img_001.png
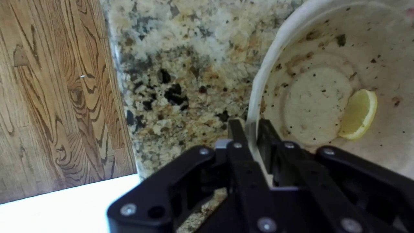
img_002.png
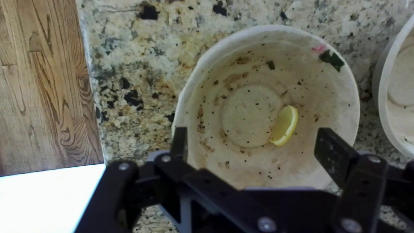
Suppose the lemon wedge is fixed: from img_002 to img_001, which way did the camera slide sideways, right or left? Left.
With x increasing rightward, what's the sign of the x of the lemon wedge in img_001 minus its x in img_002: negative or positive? Positive.
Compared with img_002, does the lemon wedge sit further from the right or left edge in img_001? Left.
